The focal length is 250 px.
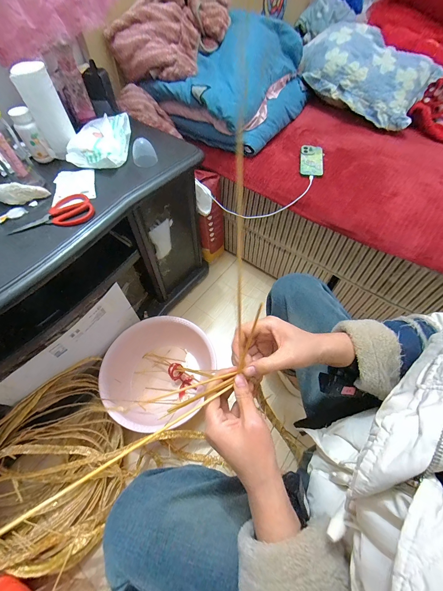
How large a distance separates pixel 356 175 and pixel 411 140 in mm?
352

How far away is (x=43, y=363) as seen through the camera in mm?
637

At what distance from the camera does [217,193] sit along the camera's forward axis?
93.6 cm

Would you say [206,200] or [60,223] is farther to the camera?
[206,200]

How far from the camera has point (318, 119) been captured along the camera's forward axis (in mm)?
1019

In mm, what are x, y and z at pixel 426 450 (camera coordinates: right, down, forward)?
(141, 107, 170)

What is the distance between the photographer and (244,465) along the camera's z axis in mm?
267

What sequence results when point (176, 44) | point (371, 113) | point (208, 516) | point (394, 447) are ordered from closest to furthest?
1. point (394, 447)
2. point (208, 516)
3. point (176, 44)
4. point (371, 113)

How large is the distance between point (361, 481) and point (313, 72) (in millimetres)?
1363

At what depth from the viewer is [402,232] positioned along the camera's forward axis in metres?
0.711

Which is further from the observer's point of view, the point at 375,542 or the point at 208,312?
the point at 208,312

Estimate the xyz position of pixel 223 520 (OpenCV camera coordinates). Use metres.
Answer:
(0.002, 0.317, 0.348)

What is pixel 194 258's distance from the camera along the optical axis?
3.316 feet

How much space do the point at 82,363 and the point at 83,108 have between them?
0.743 metres

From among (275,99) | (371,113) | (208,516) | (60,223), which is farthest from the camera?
(371,113)

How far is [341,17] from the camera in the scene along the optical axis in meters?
1.461

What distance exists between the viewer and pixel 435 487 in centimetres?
16.3

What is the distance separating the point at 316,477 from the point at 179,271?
0.772 meters

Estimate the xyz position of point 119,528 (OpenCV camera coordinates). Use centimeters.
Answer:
(-13.3, 30.4, 32.2)

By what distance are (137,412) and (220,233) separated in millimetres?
747

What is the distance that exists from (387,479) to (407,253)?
27.11 inches

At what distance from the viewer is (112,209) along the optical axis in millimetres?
557

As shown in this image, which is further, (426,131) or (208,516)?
(426,131)
